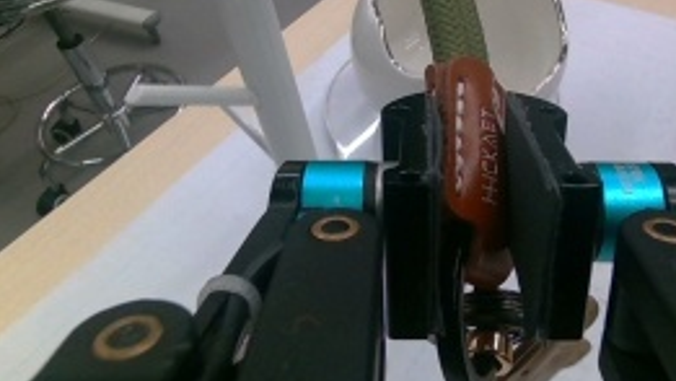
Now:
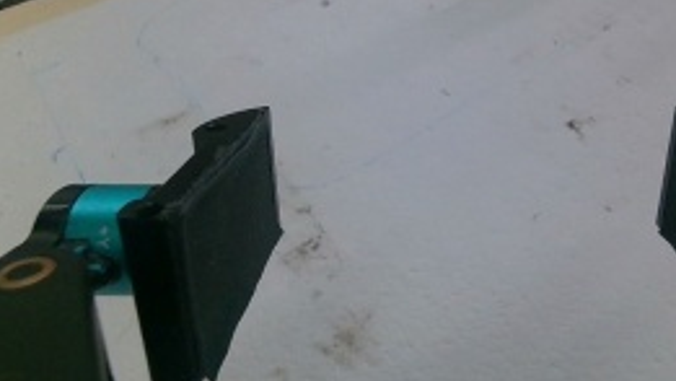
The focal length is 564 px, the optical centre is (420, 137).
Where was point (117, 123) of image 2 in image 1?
out of view
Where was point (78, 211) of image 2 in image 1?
on the gripper
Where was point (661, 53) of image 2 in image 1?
out of view
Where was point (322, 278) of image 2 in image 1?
out of view
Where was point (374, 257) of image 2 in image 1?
out of view
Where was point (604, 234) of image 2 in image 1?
out of view
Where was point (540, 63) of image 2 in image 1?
out of view
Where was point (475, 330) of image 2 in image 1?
out of view
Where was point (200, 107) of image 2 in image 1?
out of view
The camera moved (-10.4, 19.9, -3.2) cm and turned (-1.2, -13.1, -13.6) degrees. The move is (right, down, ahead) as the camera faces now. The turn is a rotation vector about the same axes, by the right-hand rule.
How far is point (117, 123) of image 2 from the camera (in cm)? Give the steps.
In image 1: out of view, so can't triangulate
Depth by eye ≈ 24.9 cm
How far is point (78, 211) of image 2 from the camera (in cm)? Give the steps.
In image 1: it moves with the camera, so can't triangulate
Depth by eye ≈ 7.9 cm
